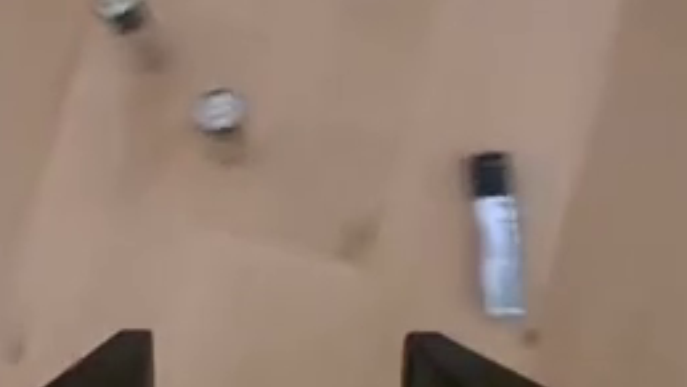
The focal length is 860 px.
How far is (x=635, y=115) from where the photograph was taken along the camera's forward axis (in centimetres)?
24.4

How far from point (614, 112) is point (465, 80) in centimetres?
4.0

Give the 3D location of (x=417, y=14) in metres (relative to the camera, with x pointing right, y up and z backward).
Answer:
(0.019, 0.049, -0.244)

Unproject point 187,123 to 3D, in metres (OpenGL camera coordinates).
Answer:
(-0.044, 0.020, -0.236)

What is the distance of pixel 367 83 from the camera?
24.1 cm

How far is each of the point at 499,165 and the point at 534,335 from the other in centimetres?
4.5

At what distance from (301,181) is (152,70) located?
5.2cm

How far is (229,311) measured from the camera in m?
0.23

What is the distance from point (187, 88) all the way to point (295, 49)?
32mm

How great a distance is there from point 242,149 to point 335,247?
3.7cm

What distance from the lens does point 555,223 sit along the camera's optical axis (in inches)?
9.36

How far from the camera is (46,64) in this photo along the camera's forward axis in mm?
236

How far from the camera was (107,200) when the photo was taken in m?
0.23

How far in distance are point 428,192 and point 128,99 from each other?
86 millimetres

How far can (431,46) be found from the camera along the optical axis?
243mm

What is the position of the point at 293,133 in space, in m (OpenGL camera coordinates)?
(-0.015, 0.016, -0.237)

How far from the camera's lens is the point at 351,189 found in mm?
236

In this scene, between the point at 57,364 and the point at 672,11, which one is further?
the point at 672,11

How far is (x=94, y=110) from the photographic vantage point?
9.24 inches
